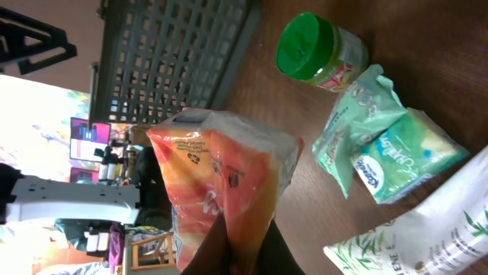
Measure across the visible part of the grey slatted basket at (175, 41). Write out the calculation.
Real size ≈ 27.8 cm
Edge pixels: (101, 61), (239, 61)
Size in pixels = 239 - 101 = 138 px
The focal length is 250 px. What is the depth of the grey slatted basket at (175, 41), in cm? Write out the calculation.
Depth = focal length × real size / size in pixels = 250 × 27.8 / 138 = 50.4 cm
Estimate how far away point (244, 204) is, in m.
0.077
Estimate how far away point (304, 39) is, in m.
0.254
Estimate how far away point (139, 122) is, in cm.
56.1
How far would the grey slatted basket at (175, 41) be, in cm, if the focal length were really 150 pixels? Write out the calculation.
Depth = focal length × real size / size in pixels = 150 × 27.8 / 138 = 30.2 cm
